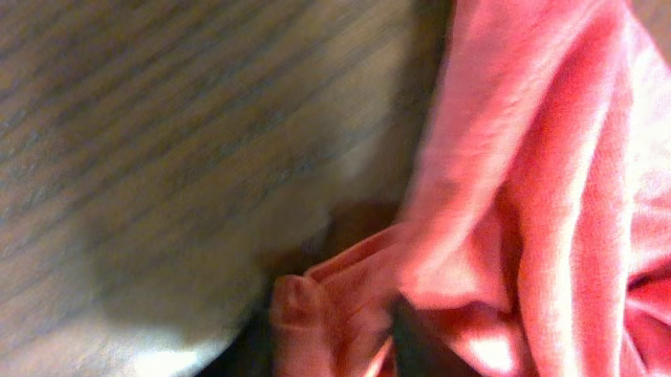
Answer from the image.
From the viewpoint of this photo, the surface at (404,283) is 9.2 cm away.
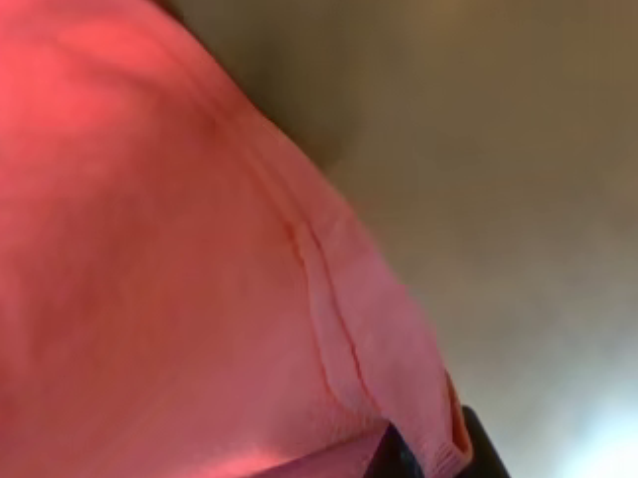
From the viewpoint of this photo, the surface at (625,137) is 26.1 cm away.
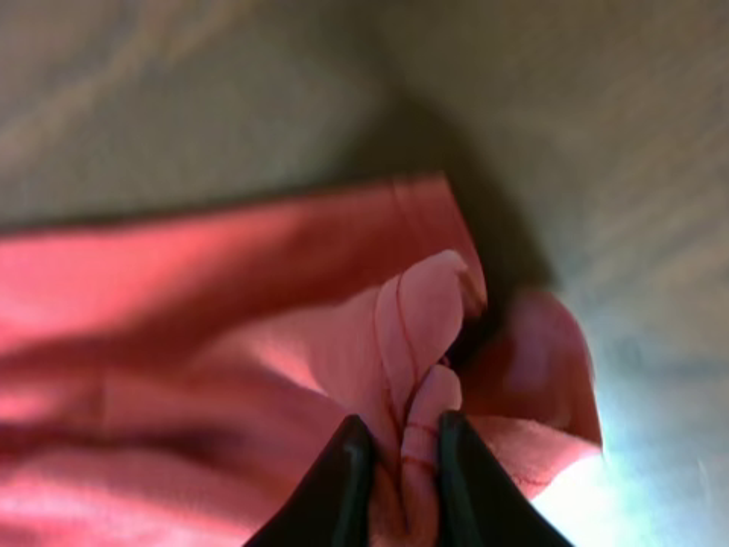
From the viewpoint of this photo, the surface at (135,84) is 19.5 cm away.
